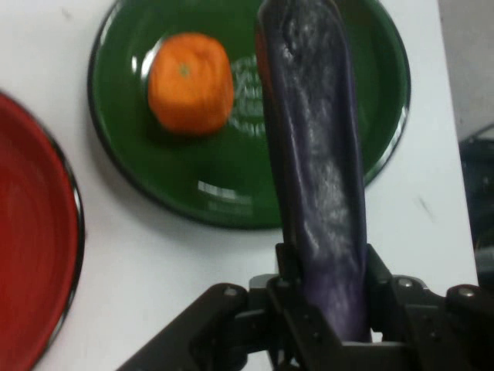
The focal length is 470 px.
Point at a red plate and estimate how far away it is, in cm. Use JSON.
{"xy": [30, 240], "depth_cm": 31.9}
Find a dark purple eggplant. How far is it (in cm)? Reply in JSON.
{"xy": [316, 163], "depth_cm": 16.0}
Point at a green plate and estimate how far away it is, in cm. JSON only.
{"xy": [231, 201], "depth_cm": 33.2}
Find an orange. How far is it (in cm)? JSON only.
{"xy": [191, 83], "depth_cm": 31.1}
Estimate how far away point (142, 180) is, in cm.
31.0
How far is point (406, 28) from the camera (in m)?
0.380
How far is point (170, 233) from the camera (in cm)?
33.3
